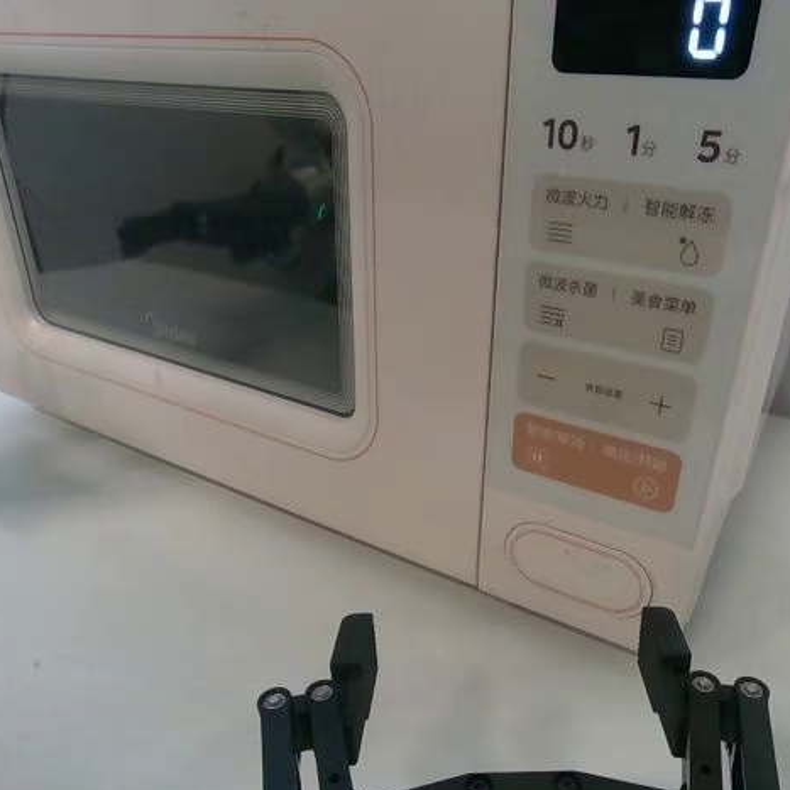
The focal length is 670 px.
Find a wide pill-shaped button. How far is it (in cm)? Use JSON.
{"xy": [577, 565], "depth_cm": 24.8}
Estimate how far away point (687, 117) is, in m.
0.175
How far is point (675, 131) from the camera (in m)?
0.178
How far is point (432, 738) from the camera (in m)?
0.229
